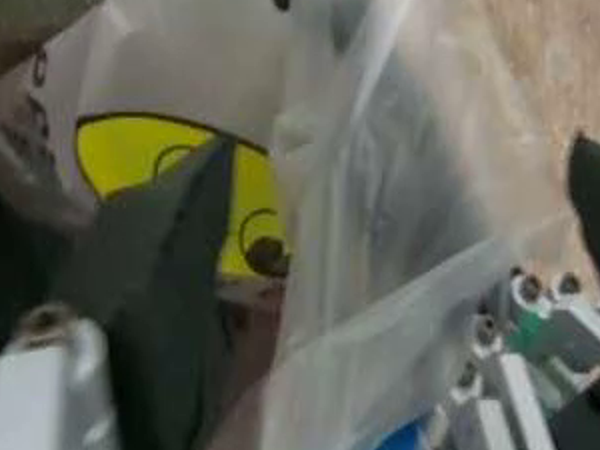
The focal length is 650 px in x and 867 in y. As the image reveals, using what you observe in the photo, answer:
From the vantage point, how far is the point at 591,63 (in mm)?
654

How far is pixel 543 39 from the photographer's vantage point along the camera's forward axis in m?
0.641

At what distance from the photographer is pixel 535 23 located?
2.110 ft

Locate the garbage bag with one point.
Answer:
(351, 79)

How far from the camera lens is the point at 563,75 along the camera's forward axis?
63.8 centimetres
